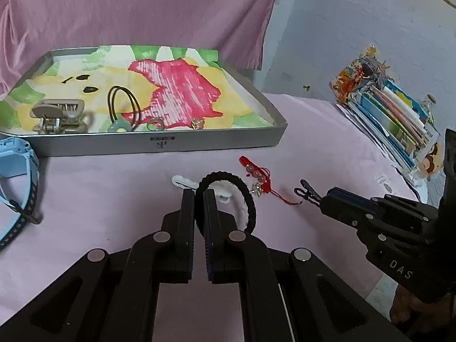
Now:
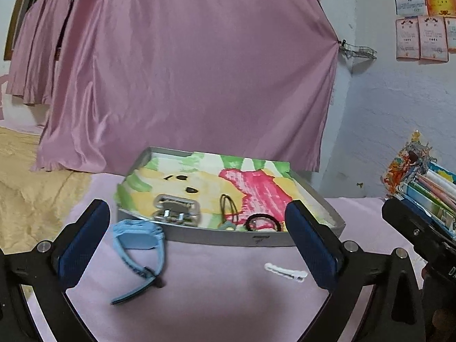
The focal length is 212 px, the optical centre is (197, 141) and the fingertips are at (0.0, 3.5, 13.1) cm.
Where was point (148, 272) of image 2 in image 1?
[16, 205]
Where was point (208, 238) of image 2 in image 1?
[92, 145]
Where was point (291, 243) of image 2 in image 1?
[211, 146]
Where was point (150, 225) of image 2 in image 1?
[16, 141]
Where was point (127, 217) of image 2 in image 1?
out of view
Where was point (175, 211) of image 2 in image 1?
[49, 116]
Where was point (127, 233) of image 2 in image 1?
out of view
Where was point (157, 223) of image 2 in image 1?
[24, 136]
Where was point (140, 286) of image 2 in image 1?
[10, 226]
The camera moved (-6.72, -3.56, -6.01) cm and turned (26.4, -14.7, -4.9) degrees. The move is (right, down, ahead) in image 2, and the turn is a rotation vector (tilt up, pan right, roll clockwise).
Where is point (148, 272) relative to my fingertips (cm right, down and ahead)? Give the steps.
Match in image 1: (16, 205)
Lens distortion: too large to triangulate
Estimated depth ≈ 16.8 cm
Right of the camera ≈ -4.6 cm
Down from the camera ≈ 12.3 cm
Offset = (right, down, depth) - fingertips = (-4.6, 12.3, 16.8) - (0.0, 3.5, 13.1) = (-4.6, 8.8, 3.7) cm
Between the fingers? no
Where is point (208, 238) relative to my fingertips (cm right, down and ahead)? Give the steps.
Match in image 1: (92, 145)
Lens distortion: too large to triangulate
Estimated depth ≈ 23.7 cm
Right of the camera ≈ 1.4 cm
Down from the camera ≈ 11.7 cm
Offset = (right, down, depth) - fingertips = (1.4, 11.7, 23.7) - (0.0, 3.5, 13.1) = (1.4, 8.2, 10.6) cm
Between the fingers? no
